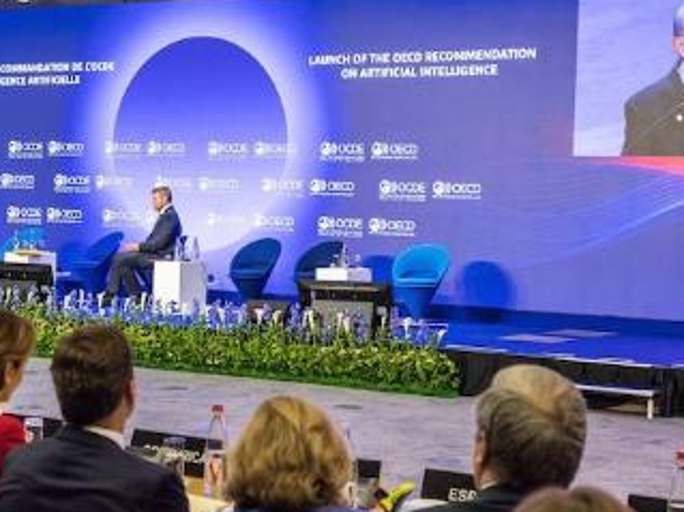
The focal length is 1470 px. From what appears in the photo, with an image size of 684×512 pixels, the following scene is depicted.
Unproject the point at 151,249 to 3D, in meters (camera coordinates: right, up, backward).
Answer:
(-1.62, 0.05, -12.48)

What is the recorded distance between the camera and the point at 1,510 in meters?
2.94

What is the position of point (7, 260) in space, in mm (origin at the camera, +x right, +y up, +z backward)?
(-2947, -39, -12885)

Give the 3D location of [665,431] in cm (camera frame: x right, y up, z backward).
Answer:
(184, -100, -854)

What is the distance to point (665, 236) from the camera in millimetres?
11689

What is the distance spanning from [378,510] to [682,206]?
8.85 meters

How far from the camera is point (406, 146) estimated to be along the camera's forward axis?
12.8m

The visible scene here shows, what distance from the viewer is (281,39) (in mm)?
13486

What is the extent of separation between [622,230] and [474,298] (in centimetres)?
142

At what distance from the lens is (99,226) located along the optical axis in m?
14.3

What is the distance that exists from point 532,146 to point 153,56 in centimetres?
403

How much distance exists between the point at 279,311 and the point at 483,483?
8.04m

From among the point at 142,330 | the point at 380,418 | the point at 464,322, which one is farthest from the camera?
the point at 464,322

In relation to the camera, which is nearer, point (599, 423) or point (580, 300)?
point (599, 423)

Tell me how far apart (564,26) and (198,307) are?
150 inches

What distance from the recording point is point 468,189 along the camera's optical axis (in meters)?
12.6

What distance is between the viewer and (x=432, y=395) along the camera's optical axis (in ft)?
31.5

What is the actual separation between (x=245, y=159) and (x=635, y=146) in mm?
3743

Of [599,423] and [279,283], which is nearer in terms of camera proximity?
[599,423]

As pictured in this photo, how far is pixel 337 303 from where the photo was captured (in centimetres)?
1050

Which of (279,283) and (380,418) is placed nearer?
(380,418)

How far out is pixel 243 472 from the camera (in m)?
2.42

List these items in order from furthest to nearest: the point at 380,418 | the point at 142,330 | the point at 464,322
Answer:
the point at 464,322 > the point at 142,330 > the point at 380,418
